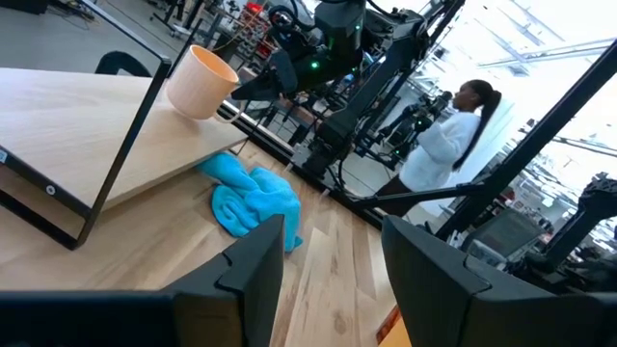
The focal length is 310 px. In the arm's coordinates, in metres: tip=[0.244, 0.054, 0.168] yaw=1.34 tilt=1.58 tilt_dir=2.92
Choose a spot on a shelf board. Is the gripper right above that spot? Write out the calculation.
Shelf board: at (78, 116)
Going straight down, the gripper lands: below the image
Offset right in the image ≈ -0.221 m
Offset up in the image ≈ 0.235 m
Image right, in the arm's axes = (cos(yaw), sin(yaw)) = (cos(1.34), sin(1.34)) = (0.229, 0.973)
Image up, in the arm's axes = (-sin(yaw), cos(yaw)) = (-0.973, 0.229)
Move = offset right × image right + offset up × image up = -0.221 × (0.229, 0.973) + 0.235 × (-0.973, 0.229) = (-0.279, -0.161) m
New position = tip + move = (0.244, 0.054) + (-0.279, -0.161) = (-0.035, -0.107) m
Distance to move = √((-0.279)² + (-0.161)²) = 0.322 m
Lined up (within 0.02 m)? 0.322 ≥ 0.02, so no
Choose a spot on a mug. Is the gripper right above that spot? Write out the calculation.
Mug: at (201, 81)
Going straight down, the gripper lands: below the image
Offset right in the image ≈ -0.169 m
Offset up in the image ≈ 0.398 m
Image right, in the arm's axes = (cos(yaw), sin(yaw)) = (cos(1.34), sin(1.34)) = (0.229, 0.973)
Image up, in the arm's axes = (-sin(yaw), cos(yaw)) = (-0.973, 0.229)
Move = offset right × image right + offset up × image up = -0.169 × (0.229, 0.973) + 0.398 × (-0.973, 0.229) = (-0.426, -0.073) m
New position = tip + move = (0.244, 0.054) + (-0.426, -0.073) = (-0.182, -0.019) m
Distance to move = √((-0.426)² + (-0.073)²) = 0.432 m
Lined up (within 0.02 m)? 0.432 ≥ 0.02, so no
